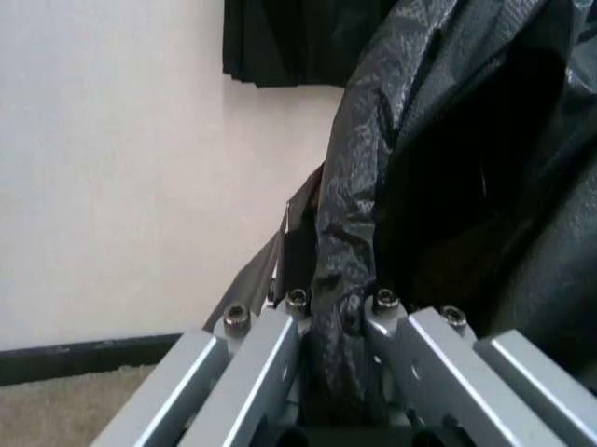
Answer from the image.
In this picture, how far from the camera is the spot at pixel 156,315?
Roughly 19.2 in.
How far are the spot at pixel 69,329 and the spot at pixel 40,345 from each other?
It comes to 1.9 in.
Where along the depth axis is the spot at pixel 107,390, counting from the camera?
Close to 19.4 in.
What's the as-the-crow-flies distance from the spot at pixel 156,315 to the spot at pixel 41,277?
Close to 6.1 in.
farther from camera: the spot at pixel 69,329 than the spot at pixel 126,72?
Yep.
